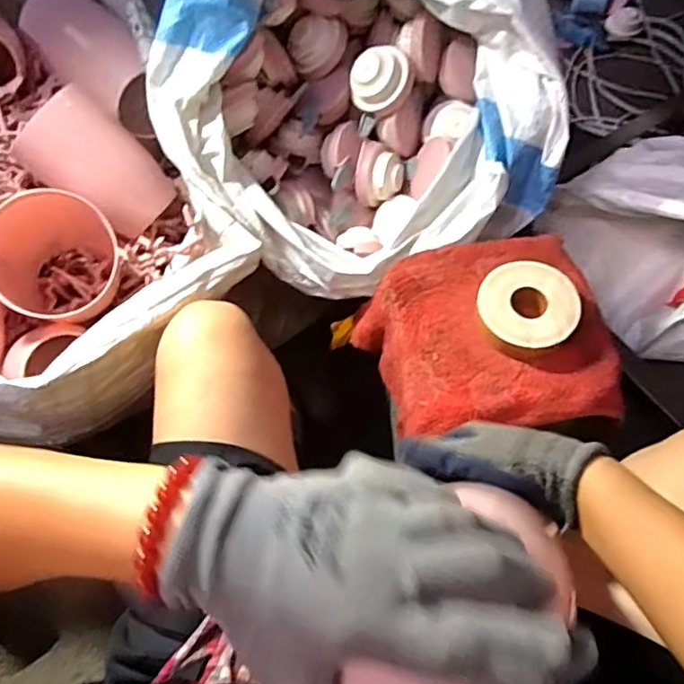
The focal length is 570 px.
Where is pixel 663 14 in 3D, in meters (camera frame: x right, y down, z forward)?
(0.808, -0.823, 1.450)

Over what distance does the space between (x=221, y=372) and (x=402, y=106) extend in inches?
17.90

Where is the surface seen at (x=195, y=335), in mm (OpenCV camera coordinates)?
(-140, -6, 537)

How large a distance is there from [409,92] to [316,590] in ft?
2.247

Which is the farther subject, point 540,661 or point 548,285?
point 548,285

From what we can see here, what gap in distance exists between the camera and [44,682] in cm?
68.2

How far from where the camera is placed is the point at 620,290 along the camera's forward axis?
3.418ft

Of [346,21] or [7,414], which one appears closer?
[7,414]

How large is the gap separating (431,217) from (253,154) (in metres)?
0.249

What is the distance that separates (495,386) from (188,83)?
48.5 cm

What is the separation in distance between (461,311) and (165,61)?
17.08 inches

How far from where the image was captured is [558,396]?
22.58 inches

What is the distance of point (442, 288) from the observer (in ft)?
2.076

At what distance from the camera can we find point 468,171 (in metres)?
0.734

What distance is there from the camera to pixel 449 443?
0.449 meters

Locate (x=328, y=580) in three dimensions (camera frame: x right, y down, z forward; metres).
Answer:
(-0.006, 0.096, 0.227)

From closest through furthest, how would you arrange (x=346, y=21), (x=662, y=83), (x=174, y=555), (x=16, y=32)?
(x=174, y=555) → (x=346, y=21) → (x=16, y=32) → (x=662, y=83)

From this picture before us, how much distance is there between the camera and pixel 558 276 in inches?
23.31

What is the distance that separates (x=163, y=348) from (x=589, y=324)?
17.41 inches

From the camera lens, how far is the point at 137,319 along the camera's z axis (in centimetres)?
57.7

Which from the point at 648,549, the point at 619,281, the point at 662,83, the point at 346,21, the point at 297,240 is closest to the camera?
the point at 648,549

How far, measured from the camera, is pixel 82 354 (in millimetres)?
553

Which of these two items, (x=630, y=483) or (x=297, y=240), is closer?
(x=630, y=483)
